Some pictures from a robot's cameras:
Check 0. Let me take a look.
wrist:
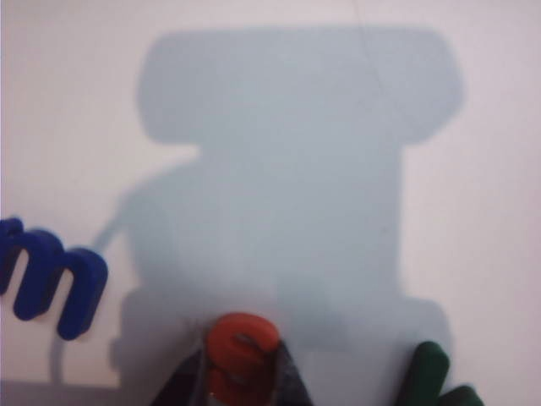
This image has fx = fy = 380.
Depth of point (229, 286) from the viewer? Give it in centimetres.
10.0 cm
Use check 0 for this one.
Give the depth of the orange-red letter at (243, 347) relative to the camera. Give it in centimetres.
9.5 cm
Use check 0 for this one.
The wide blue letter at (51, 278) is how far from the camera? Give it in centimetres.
10.0 cm
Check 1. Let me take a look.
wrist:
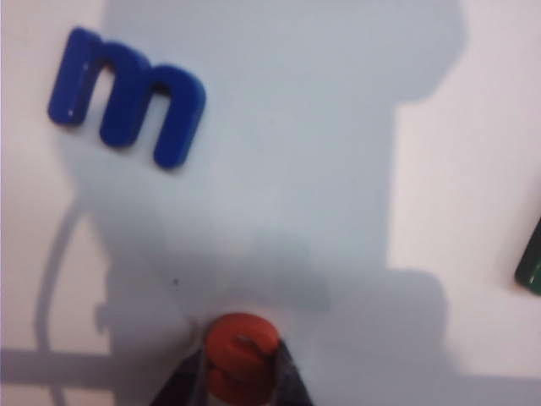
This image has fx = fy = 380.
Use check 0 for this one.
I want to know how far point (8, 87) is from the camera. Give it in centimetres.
10.0 cm
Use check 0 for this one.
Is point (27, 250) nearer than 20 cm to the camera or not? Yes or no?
Yes
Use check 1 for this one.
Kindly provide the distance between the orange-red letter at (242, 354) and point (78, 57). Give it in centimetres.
7.4 cm
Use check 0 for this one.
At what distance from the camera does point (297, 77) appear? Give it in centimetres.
9.5 cm
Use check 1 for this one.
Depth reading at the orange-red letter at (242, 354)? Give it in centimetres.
9.0 cm
